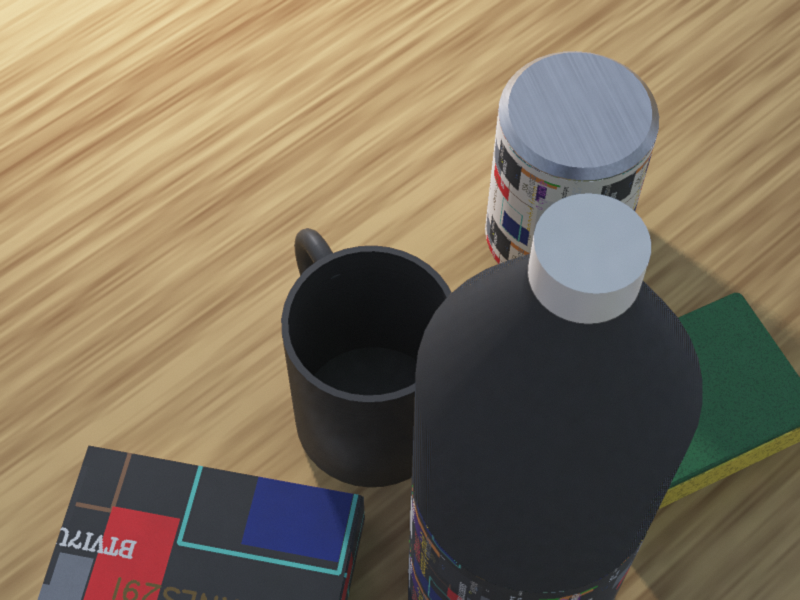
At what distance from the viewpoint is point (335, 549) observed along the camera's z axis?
0.593m

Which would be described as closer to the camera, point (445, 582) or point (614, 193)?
point (445, 582)

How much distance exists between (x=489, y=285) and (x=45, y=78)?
45.1cm

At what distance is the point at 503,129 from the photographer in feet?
2.008

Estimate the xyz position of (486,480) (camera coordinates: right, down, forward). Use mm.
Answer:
(25, 53, 391)

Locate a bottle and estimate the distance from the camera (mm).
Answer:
[549, 416], 371 mm

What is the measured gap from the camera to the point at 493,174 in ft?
2.138

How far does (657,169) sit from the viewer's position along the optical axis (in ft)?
2.398

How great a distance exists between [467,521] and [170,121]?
39.3 centimetres

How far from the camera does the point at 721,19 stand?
0.783 meters

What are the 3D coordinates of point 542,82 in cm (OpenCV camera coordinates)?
(6.6, -10.1, 62.1)

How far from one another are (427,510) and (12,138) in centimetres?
39.5

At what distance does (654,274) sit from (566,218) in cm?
36.4

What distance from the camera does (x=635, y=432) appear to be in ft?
1.243

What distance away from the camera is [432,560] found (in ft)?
1.598

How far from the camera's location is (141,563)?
589 millimetres

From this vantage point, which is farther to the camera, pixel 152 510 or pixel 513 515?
pixel 152 510

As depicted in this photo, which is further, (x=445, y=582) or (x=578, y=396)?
(x=445, y=582)
